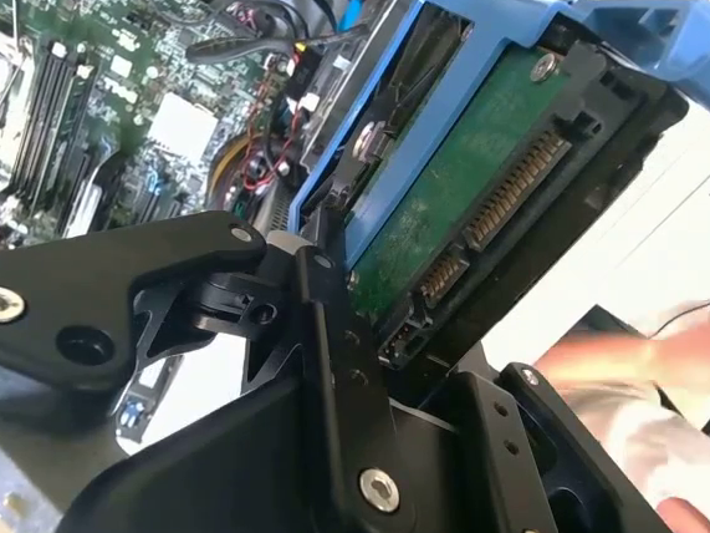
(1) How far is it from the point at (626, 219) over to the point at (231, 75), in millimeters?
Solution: ~381mm
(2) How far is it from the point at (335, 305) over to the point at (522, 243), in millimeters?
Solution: ~39mm
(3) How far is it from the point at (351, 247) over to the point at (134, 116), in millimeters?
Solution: ~344mm
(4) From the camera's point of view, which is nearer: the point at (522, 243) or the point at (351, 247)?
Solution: The point at (522, 243) is the nearer one.
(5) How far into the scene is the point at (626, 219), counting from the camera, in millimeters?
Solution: 471mm, roughly.
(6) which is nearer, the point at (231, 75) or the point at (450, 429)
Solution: The point at (450, 429) is nearer.
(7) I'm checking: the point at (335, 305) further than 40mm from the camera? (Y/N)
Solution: Y.
